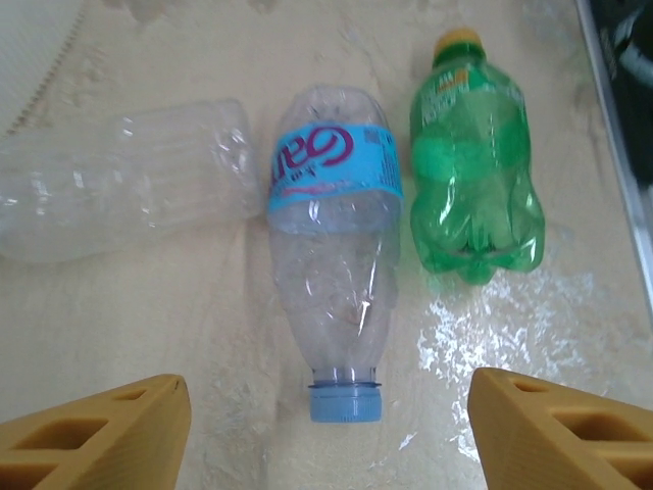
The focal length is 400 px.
will need to grip the bottle near (476,218), how wide is it
No need to be exact.
6 cm

Please report the distance between the lens and the bottle near (476,218). No need to be exact.
18 cm

